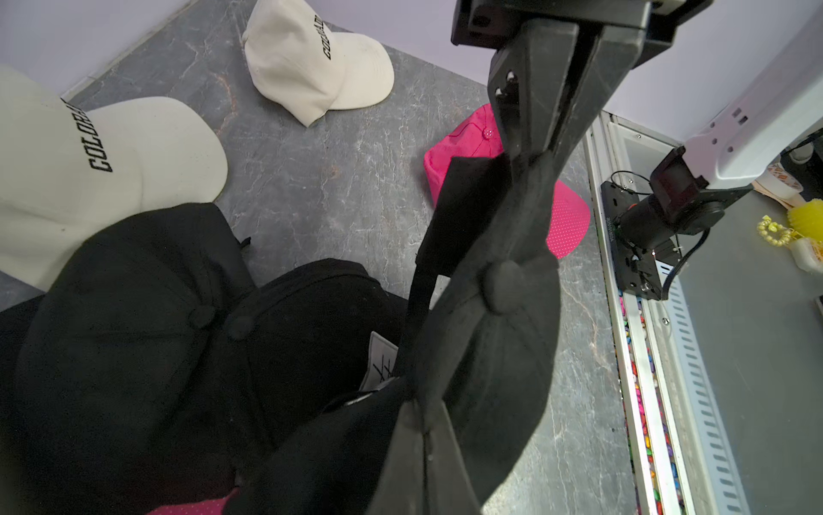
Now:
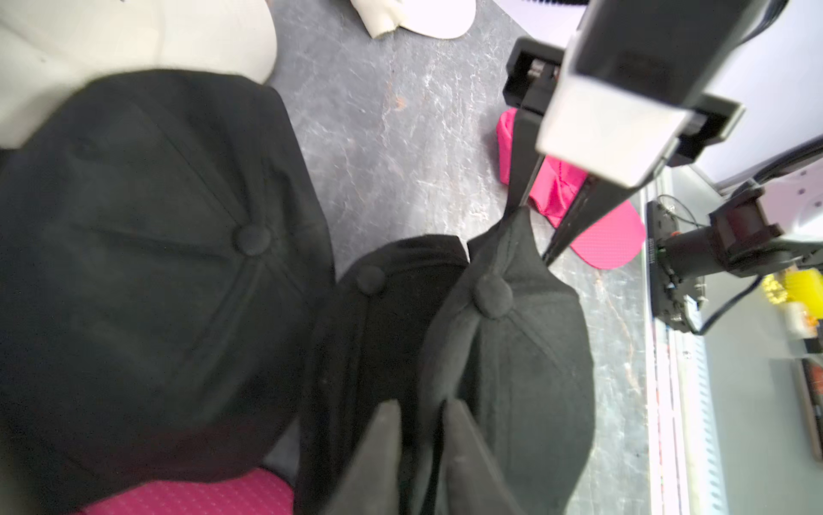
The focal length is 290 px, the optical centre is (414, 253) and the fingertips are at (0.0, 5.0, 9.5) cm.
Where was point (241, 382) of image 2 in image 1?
[194, 417]
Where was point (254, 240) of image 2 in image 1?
[202, 317]
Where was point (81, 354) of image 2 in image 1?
[84, 415]
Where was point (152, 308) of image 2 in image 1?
[128, 378]
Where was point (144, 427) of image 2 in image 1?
[127, 456]
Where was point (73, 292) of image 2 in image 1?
[75, 377]
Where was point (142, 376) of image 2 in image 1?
[122, 422]
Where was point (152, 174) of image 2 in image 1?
[127, 290]
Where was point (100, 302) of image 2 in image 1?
[93, 380]
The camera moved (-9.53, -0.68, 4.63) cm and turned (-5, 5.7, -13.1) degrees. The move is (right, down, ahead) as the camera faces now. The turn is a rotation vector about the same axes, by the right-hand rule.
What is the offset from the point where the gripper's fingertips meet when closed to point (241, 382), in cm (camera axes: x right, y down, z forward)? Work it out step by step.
Match in image 1: (194, 417)
Lens distortion: small
Without the rotation = (194, 417) rotated by (5, -5.7, 13.1) degrees = (123, 339)
Parallax in x = 123 − 241 = -118 px
Pixels from centre = 123 − 414 = -291 px
Depth = (focal length × move right − pixels from centre × move ahead) / parallax = (290 × (-9.53) − (-291) × 4.63) / (-118) = (-2763.7 − (-1347.33)) / (-118) = -1416.37 / (-118) = 12.0 cm
Right of the camera ≈ -7.2 cm
Down from the camera ≈ 5.0 cm
Offset = (right, down, depth) − fingertips = (-7.2, 5.0, 12.0) − (0.0, 5.0, 9.5) = (-7.2, 0.0, 2.5) cm
Would closing now pinch that exact spot? no
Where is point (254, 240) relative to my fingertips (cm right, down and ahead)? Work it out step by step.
Match in image 1: (202, 317)
Lens distortion: small
Without the rotation = (202, 317) rotated by (5, -5.7, 13.1) degrees = (149, 239)
Parallax in x = 149 − 254 = -105 px
Pixels from centre = 149 − 414 = -265 px
Depth = (focal length × move right − pixels from centre × move ahead) / parallax = (290 × (-9.53) − (-265) × 4.63) / (-105) = (-2763.7 − (-1226.95)) / (-105) = -1536.75 / (-105) = 14.6 cm
Right of the camera = (x − centre x) × depth / focal length = (254 − 414) × 14.6 / 290 = -8.1 cm
Down from the camera = (y − centre y) × depth / focal length = (240 − 253) × 14.6 / 290 = -0.7 cm
Offset = (right, down, depth) − fingertips = (-8.1, -0.7, 14.6) − (0.0, 5.0, 9.5) = (-8.1, -5.7, 5.1) cm
Would closing now pinch that exact spot? no
